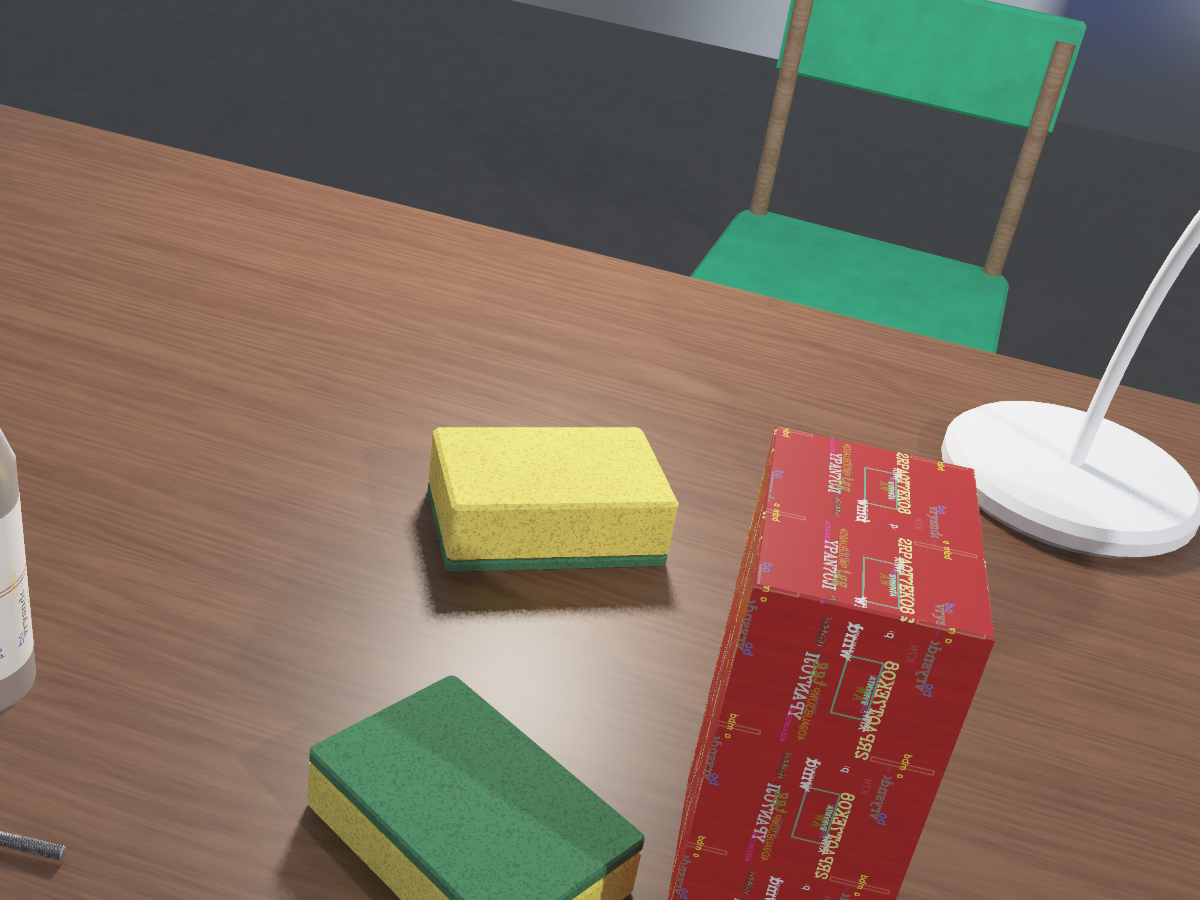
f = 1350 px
proximity winner the box at (836, 676) vs pixel (966, 785): the box at (836, 676)
proximity winner pixel (1194, 383) vs the bolt at (32, 845): the bolt at (32, 845)
proximity winner pixel (882, 803) vs the sponge at (467, 806): pixel (882, 803)
proximity winner pixel (1160, 230) vs pixel (622, 877): pixel (622, 877)
proximity winner pixel (1152, 239) vs pixel (1058, 318): pixel (1058, 318)
